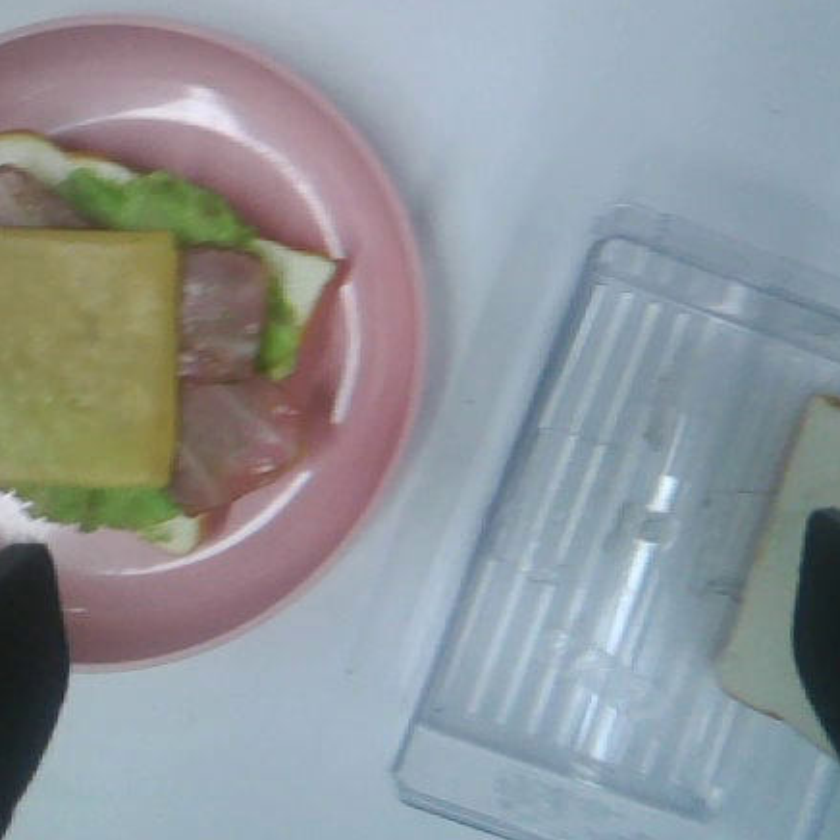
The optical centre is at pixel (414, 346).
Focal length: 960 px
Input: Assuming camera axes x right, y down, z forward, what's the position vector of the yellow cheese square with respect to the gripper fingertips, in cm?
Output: (-11.9, -3.3, 18.3)
